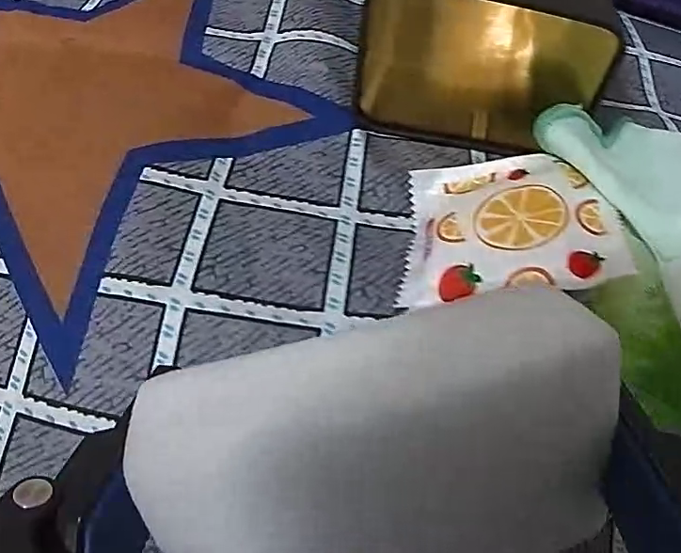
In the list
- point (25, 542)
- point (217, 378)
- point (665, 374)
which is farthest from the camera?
point (665, 374)

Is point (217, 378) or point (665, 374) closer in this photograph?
point (217, 378)

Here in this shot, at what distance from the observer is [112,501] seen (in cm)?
8.2

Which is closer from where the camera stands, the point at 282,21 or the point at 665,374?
the point at 665,374

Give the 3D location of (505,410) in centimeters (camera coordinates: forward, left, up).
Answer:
(8.7, -2.6, -2.2)

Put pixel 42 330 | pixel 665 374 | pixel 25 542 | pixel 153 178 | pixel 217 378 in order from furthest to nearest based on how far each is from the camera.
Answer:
pixel 153 178 > pixel 42 330 > pixel 665 374 > pixel 217 378 > pixel 25 542

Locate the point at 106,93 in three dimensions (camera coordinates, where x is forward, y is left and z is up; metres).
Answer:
(0.194, 0.087, 0.065)

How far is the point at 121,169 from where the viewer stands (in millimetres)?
177

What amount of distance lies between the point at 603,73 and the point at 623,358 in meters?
0.088

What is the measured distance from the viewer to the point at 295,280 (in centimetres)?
16.3

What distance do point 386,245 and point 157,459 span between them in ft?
0.343

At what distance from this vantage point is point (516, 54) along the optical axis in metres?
0.158

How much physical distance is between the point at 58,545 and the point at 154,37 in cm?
19.7

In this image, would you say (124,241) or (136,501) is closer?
(136,501)

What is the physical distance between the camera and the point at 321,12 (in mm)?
222

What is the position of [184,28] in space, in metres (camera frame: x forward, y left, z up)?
(0.215, 0.065, 0.099)

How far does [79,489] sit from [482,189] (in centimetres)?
13.7

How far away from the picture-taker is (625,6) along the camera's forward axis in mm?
247

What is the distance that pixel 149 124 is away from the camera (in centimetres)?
18.8

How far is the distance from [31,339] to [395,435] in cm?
11.5

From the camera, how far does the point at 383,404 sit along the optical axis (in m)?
0.086

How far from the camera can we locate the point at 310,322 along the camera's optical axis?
0.513 ft
